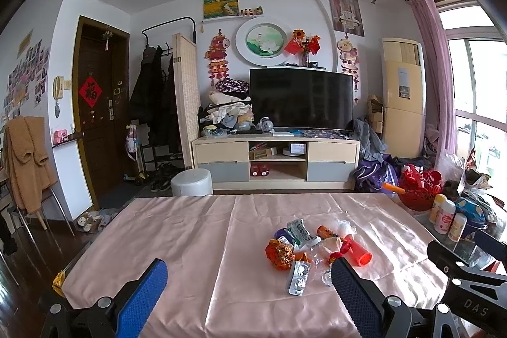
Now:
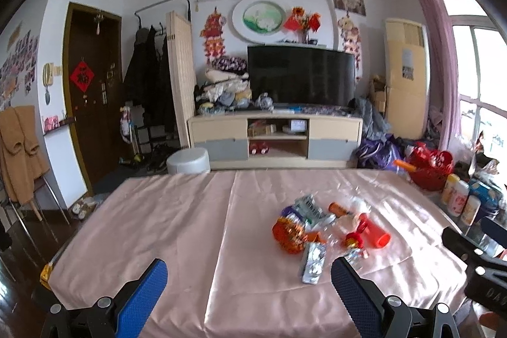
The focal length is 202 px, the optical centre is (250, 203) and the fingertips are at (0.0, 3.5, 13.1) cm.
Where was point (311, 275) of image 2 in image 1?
[297, 288]
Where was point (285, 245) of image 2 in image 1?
[275, 263]
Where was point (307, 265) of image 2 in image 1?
[293, 280]
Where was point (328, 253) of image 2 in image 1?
[312, 270]
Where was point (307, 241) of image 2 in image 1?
[294, 260]
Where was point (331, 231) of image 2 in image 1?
[316, 251]
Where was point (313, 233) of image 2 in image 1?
[300, 253]
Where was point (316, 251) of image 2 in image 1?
[301, 268]
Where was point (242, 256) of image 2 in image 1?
[238, 272]
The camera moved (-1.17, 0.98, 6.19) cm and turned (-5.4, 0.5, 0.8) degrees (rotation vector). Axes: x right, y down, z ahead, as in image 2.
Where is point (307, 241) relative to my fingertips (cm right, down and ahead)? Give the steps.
Match in image 1: (294, 260)
Lens distortion: small
With the camera's turn undone = (294, 260) rotated by (5.4, -0.5, -0.8) degrees = (292, 239)
Disparity in x = 292 - 307 = -15 px
Pixels from centre = 292 - 250 = 42 px
Depth = (focal length * move right - pixels from centre * move ahead) / disparity = (202 * (-1.17) - 42 * 6.19) / (-15) = (-236.34 - 259.98) / (-15) = -496.32 / (-15) = 33.1 cm
Right of the camera: about 9.6 cm
Down from the camera: about 6.6 cm
From the fingertips = (right, down, depth) - fingertips = (9.6, 6.6, 33.1) - (0.0, 3.5, 13.1) = (9.6, 3.1, 20.0) cm
Would the fingertips close on that exact spot? no
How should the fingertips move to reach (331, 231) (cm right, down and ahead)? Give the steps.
Match in image 1: (316, 251)
Lens distortion: small
With the camera's turn undone = (316, 251) rotated by (5.4, -0.5, -0.8) degrees = (313, 230)
Disparity in x = 313 - 331 = -18 px
Pixels from centre = 313 - 250 = 63 px
Depth = (focal length * move right - pixels from centre * move ahead) / disparity = (202 * (-1.17) - 63 * 6.19) / (-18) = (-236.34 - 389.97) / (-18) = -626.31 / (-18) = 34.8 cm
Right of the camera: about 14.9 cm
Down from the camera: about 5.2 cm
From the fingertips = (right, down, depth) - fingertips = (14.9, 5.2, 34.8) - (0.0, 3.5, 13.1) = (14.9, 1.7, 21.7) cm
Would the fingertips close on that exact spot? no
